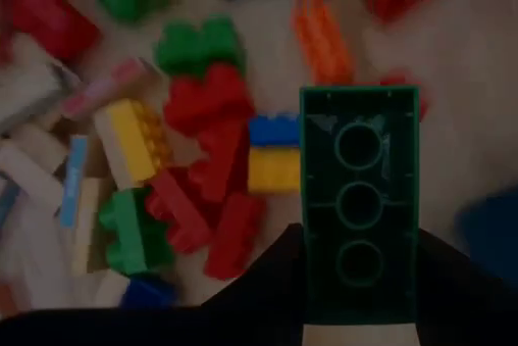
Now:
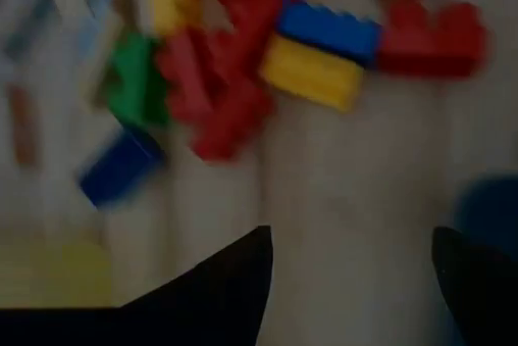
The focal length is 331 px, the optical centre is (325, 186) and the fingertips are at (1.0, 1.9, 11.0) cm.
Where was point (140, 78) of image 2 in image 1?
[136, 228]
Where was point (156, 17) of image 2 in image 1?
[132, 170]
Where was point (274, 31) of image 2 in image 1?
[249, 145]
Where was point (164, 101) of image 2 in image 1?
[165, 240]
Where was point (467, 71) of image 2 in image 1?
[419, 120]
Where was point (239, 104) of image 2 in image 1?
[241, 216]
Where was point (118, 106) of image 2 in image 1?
[121, 261]
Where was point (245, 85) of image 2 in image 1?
[238, 198]
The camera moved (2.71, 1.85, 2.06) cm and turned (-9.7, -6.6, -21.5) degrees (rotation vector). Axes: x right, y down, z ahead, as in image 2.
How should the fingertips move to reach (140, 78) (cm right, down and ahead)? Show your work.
Match in image 1: (136, 228)
Lens distortion: small
Corrected for the turn = (136, 228) rotated by (9.7, 6.6, 21.5) degrees = (189, 110)
Parallax in x = 189 - 140 = 49 px
Pixels from centre = 189 - 325 = -136 px
Depth = (focal length * move right - pixels from centre * move ahead) / parallax = (331 * 2.71 - (-136) * 2.06) / 49 = (897.01 - (-280.16)) / 49 = 1177.17 / 49 = 24.0 cm
Right of the camera ~ -13.5 cm
Down from the camera ~ -8.0 cm
Offset = (right, down, depth) - fingertips = (-13.5, -8.0, 24.0) - (1.0, 1.9, 11.0) = (-14.5, -9.9, 13.0) cm
If I closed now, would that point be between the fingertips? no
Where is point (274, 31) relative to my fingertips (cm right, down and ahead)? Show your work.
Match in image 1: (249, 145)
Lens distortion: small
Corrected for the turn = (249, 145) rotated by (9.7, 6.6, 21.5) degrees = (316, 70)
Parallax in x = 316 - 274 = 42 px
Pixels from centre = 316 - 325 = -9 px
Depth = (focal length * move right - pixels from centre * move ahead) / parallax = (331 * 2.71 - (-9) * 2.06) / 42 = (897.01 - (-18.54)) / 42 = 915.55 / 42 = 21.8 cm
Right of the camera = (x - centre x) * depth / focal length = (274 - 325) * 21.8 / 331 = -3.4 cm
Down from the camera = (y - centre y) * depth / focal length = (31 - 186) * 21.8 / 331 = -10.2 cm
Offset = (right, down, depth) - fingertips = (-3.4, -10.2, 21.8) - (1.0, 1.9, 11.0) = (-4.4, -12.1, 10.8) cm
If I closed now, would that point be between the fingertips? no
